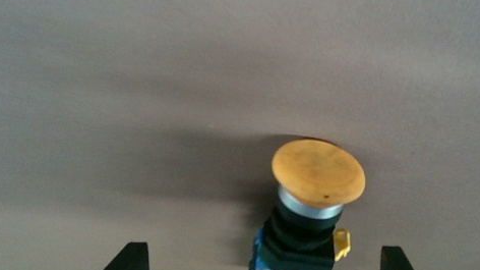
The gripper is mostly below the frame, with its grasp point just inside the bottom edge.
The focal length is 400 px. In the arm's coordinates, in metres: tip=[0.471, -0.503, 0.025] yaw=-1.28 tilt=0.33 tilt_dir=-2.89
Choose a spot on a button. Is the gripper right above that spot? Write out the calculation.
Button: at (302, 225)
Going straight down, the gripper lands at: (266, 252)
Gap right in the picture ≈ 0.015 m
Gap up in the picture ≈ 0.018 m
Picture right, in the arm's axes = (cos(yaw), sin(yaw)) = (cos(-1.28), sin(-1.28)) = (0.287, -0.958)
Picture up, in the arm's axes = (-sin(yaw), cos(yaw)) = (0.958, 0.287)
Move = gap right × picture right + gap up × picture up = 0.015 × (0.287, -0.958) + 0.018 × (0.958, 0.287) = (0.022, -0.009) m
Target = tip + move = (0.471, -0.503) + (0.022, -0.009) = (0.493, -0.512) m
Distance to move = √(0.022² + (-0.009)²) = 0.024 m
Lined up (within 0.02 m)? 0.024 ≥ 0.02, so no
